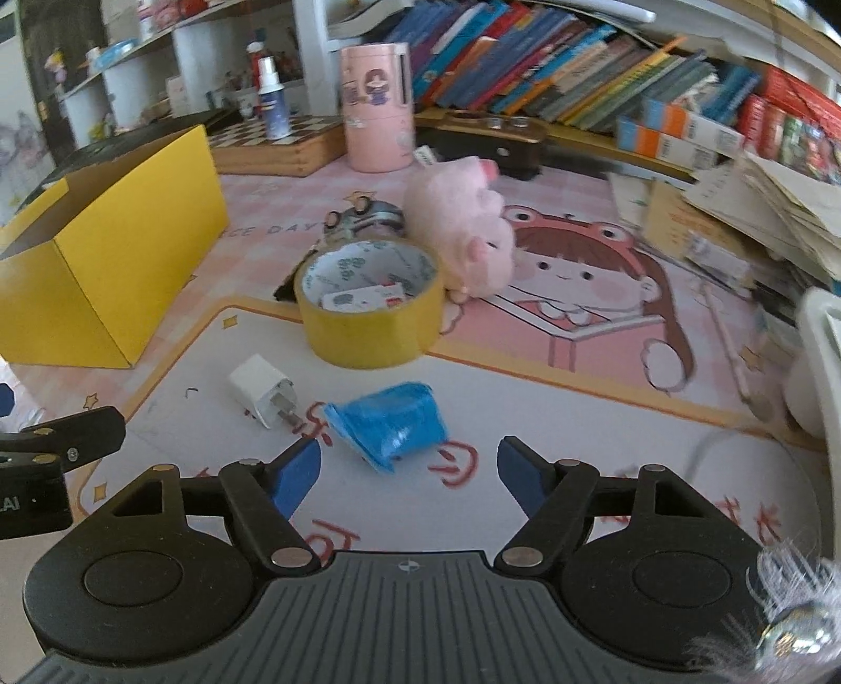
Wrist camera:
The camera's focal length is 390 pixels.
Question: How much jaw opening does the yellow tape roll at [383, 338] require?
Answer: 8.2 cm

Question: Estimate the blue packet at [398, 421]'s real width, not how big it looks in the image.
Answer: 4.4 cm

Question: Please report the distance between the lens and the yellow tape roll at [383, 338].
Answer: 21.6 cm

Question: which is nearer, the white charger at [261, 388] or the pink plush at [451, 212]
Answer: The white charger

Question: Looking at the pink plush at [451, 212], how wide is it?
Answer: 6.3 cm

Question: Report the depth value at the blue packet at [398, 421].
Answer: 17.6 cm

